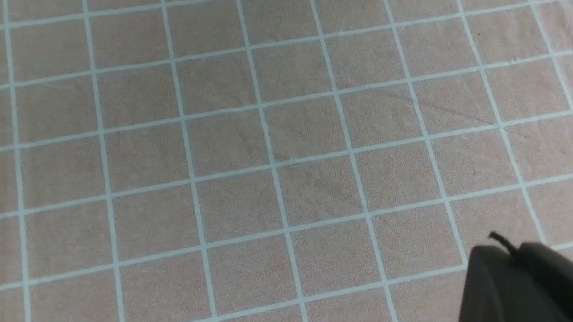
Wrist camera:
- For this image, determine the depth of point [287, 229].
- 346 mm
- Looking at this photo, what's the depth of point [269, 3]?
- 394 mm
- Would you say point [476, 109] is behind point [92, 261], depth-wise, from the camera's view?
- yes
